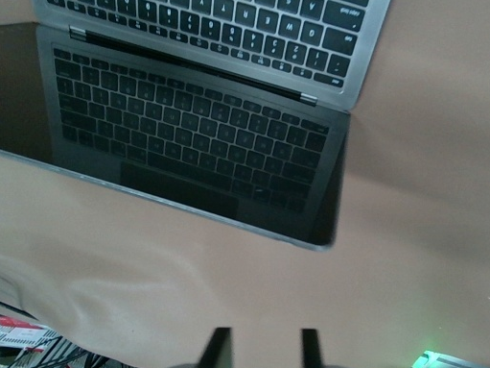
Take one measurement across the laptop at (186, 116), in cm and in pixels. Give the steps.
Real size ≈ 22.5 cm
Edges: (48, 116), (348, 116)
Size in the image = 348 - 48 = 300 px
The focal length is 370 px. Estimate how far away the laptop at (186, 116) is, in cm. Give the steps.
Depth = focal length * real size / size in the image = 370 * 22.5 / 300 = 27.8 cm
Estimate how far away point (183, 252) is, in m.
0.48
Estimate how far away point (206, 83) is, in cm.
31.9
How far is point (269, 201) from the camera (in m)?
0.21
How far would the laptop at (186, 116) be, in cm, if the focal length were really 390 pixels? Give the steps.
Depth = focal length * real size / size in the image = 390 * 22.5 / 300 = 29.2 cm
